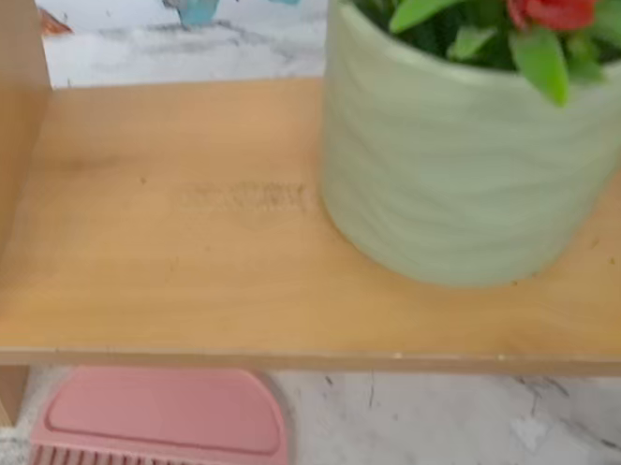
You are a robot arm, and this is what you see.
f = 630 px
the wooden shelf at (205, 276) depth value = 25 centimetres
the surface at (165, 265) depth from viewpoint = 25 centimetres
